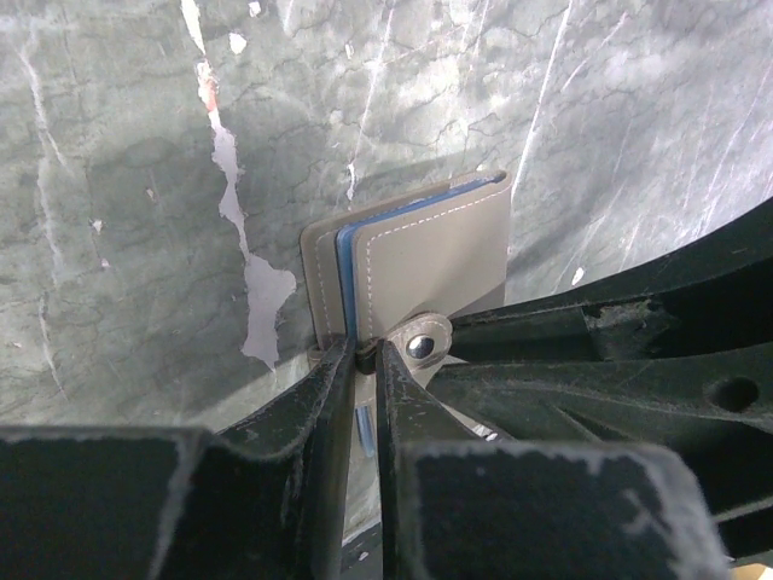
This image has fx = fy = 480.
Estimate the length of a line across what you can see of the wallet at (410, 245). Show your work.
Real size ≈ 3.9 cm
Edge pixels: (397, 198), (429, 310)
Size in pixels = √((429 - 397)² + (310 - 198)²) = 116 px
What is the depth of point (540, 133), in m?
0.188
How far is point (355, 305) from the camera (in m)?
0.140
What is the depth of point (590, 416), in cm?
13.2
